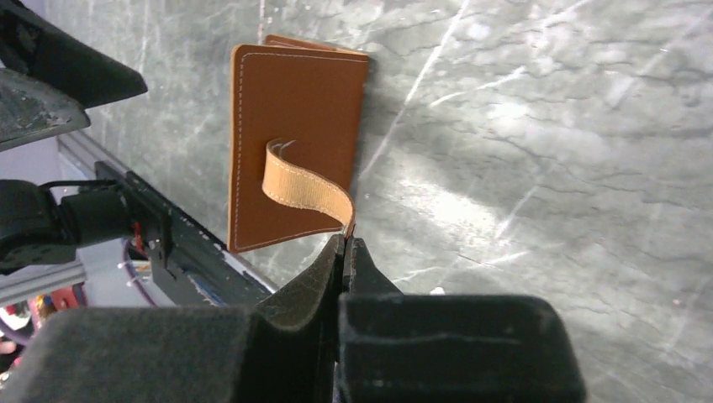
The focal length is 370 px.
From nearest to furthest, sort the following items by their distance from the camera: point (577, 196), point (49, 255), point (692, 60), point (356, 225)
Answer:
point (692, 60)
point (577, 196)
point (356, 225)
point (49, 255)

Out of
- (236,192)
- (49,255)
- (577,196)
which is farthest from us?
(49,255)

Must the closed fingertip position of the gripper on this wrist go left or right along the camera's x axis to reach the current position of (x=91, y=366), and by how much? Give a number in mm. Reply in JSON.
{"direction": "left", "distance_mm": 17}

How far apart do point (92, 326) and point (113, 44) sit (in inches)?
19.18

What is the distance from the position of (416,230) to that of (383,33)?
0.348ft

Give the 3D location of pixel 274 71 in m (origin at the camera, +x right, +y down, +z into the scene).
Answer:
(-0.038, -0.055, 0.157)

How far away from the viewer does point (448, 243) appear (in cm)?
19.1

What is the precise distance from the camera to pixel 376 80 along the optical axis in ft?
0.65

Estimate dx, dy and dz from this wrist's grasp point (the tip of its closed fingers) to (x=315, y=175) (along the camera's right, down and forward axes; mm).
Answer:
(-14, -29, 5)

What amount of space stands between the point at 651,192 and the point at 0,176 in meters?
0.81

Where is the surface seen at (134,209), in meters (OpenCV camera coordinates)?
(-0.273, 0.012, 0.431)

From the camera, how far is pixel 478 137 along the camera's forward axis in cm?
16.9

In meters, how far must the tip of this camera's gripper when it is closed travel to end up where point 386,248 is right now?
0.07

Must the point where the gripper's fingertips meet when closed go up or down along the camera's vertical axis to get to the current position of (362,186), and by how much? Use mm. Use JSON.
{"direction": "up", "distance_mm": 26}

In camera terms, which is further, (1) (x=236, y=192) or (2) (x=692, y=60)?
(1) (x=236, y=192)

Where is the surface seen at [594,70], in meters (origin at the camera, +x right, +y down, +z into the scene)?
(0.087, -0.049, 0.136)

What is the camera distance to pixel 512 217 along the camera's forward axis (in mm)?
167

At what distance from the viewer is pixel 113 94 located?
233mm

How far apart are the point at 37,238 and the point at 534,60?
449 mm

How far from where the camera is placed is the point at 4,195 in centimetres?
35.3

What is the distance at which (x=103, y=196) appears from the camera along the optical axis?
16.60 inches

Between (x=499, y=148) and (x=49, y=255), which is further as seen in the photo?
(x=49, y=255)

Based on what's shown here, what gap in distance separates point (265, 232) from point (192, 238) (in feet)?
0.75

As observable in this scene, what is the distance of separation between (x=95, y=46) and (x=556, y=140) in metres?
0.52

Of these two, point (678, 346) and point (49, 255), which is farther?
point (49, 255)

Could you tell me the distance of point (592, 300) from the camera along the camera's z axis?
0.15m

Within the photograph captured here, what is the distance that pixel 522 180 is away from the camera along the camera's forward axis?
0.528 ft
